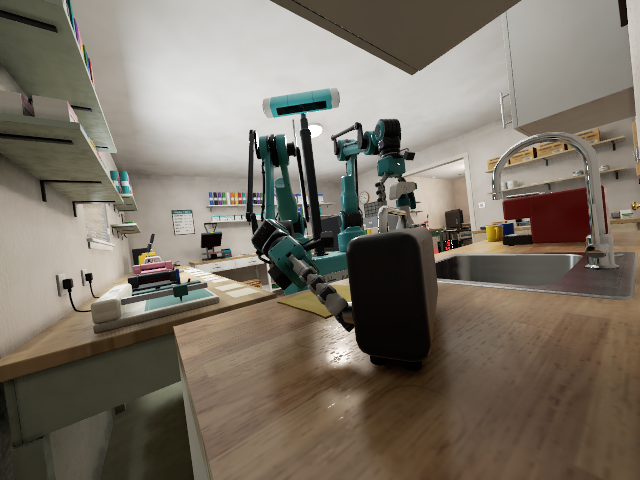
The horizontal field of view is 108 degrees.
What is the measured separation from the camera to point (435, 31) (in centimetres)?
46.7

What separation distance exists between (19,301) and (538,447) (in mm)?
1090

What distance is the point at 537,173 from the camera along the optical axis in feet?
10.242

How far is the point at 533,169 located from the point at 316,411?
4.270 meters

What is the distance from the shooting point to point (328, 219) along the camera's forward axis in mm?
2524

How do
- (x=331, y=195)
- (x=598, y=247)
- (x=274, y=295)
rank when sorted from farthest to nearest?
1. (x=331, y=195)
2. (x=274, y=295)
3. (x=598, y=247)

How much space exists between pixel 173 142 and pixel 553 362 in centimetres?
362.1

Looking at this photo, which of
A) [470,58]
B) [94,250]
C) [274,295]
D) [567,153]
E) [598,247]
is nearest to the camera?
[598,247]

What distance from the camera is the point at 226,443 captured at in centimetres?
19.2

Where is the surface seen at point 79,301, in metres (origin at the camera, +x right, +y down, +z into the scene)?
(-1.154, 0.295, 1.116)

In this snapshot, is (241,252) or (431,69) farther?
(241,252)

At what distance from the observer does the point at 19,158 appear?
2.238ft

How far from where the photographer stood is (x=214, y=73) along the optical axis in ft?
6.018

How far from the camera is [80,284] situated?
3.814 ft

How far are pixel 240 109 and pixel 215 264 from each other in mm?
2416

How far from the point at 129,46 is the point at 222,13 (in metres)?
0.683

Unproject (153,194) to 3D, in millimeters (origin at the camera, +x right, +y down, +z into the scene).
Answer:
(-2821, -771, 3940)

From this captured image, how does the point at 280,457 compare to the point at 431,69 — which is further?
the point at 431,69

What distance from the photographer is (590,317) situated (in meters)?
0.329

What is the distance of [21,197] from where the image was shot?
723 millimetres

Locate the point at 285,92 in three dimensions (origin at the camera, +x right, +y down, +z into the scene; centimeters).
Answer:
(-32.3, -138.1, 217.7)

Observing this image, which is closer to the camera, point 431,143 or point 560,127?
point 560,127

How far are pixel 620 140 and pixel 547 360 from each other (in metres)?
3.940
